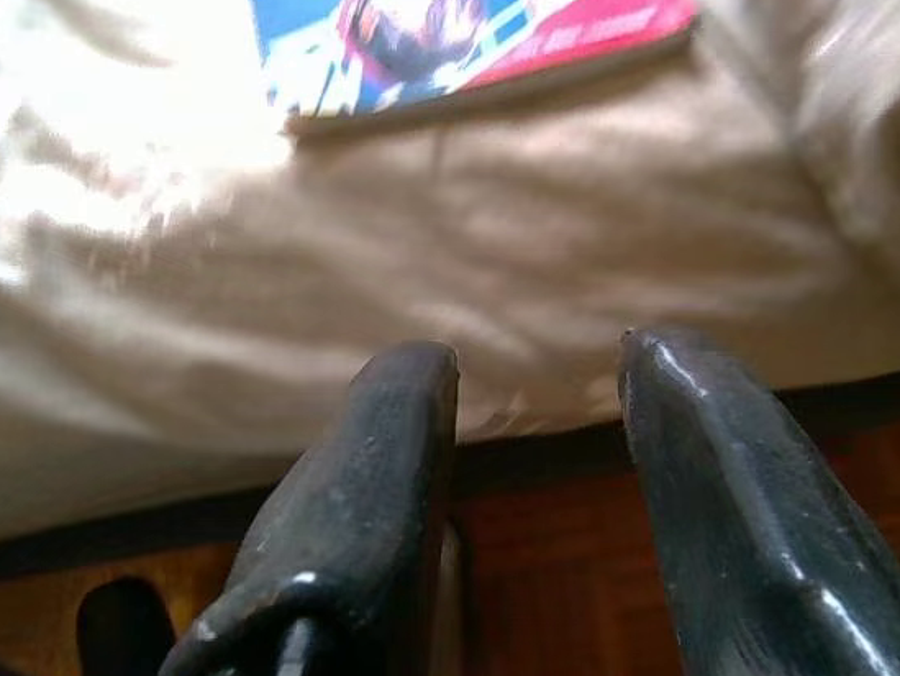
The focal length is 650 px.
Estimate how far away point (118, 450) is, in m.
0.248
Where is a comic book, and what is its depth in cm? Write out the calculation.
Pixel: (369, 22)
Edge pixels: (256, 27), (684, 27)
Apparent size = 684 − 256 = 428 px
Physical size ≈ 14.6 cm
Distance = focal length × physical size ÷ apparent size = 650 × 14.6 ÷ 428 = 22.2 cm
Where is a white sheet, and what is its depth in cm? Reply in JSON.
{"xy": [799, 186], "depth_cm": 21.2}
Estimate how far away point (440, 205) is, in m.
0.226
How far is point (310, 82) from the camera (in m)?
0.220
